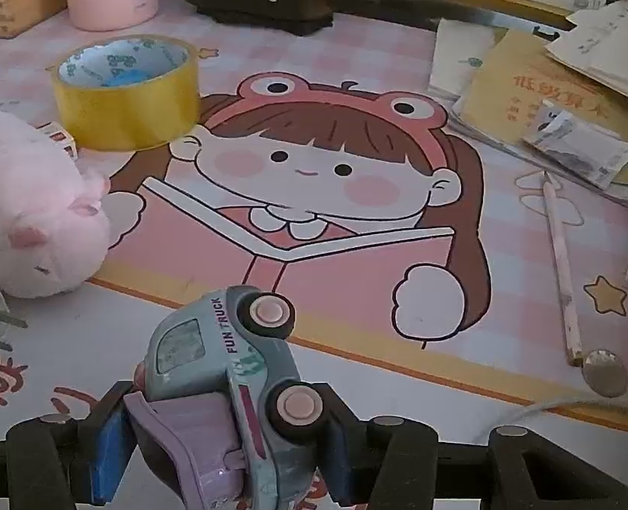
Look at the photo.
Input: Measure how far the surface at (431,97) and the surface at (159,142) are from each other. Round it.
Output: Around 19 cm.
Input: Measure how far the surface at (595,255) and the surface at (284,227) are from each other. Round it.
Output: Around 17 cm.
Input: Measure how far the surface at (363,331) and the surface at (276,53) are from each other. Round it.
Output: Around 27 cm.
Input: Of the surface at (284,227) and the surface at (276,53), which is a longer way from the camera?
Output: The surface at (276,53).
Input: Nearer to camera: the surface at (159,142), or the surface at (595,255)?
Output: The surface at (595,255).
Input: Depth of the surface at (363,331) from the viewer? Round it.
Output: Around 23 cm.
